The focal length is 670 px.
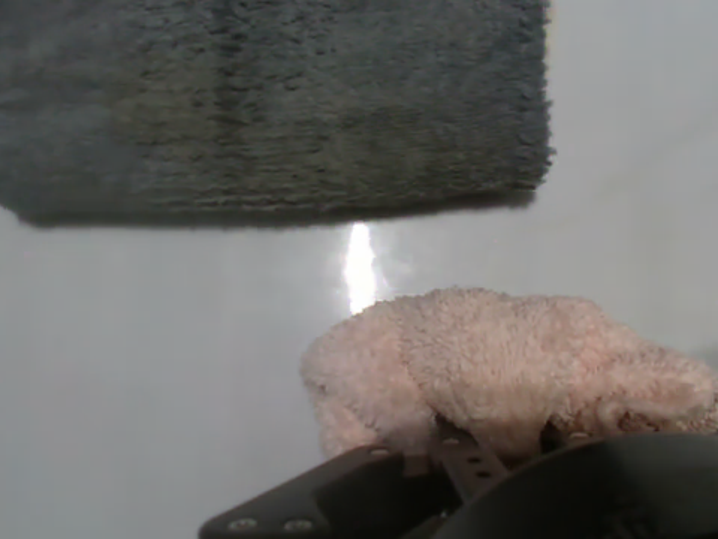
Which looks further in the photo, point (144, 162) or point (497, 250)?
point (497, 250)

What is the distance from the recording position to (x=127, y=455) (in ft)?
0.812

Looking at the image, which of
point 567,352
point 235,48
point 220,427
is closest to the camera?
point 567,352

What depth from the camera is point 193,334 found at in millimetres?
253

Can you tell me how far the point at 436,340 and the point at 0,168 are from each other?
17.2cm

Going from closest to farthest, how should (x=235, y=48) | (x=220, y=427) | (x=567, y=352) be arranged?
(x=567, y=352)
(x=235, y=48)
(x=220, y=427)

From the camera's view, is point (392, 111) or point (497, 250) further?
point (497, 250)

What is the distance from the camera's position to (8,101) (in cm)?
22.8

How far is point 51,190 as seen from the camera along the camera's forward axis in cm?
23.9

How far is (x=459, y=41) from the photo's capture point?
230 mm

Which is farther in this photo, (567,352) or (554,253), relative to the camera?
(554,253)

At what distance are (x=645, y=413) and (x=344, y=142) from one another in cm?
13.6

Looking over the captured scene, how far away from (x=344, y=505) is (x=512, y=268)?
0.525ft

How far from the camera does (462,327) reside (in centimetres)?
15.4

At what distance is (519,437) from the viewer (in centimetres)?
14.2

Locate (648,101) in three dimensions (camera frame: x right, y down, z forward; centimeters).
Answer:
(11.4, -6.6, 26.4)

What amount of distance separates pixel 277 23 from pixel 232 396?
133 mm

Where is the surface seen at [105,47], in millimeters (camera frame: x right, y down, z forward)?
(-82, -72, 223)

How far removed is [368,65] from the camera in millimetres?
230

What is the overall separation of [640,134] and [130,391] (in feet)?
0.712

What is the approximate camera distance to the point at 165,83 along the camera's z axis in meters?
0.228

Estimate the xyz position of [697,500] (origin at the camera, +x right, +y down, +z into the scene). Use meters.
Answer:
(0.039, 0.027, 0.077)

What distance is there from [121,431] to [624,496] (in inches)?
8.17
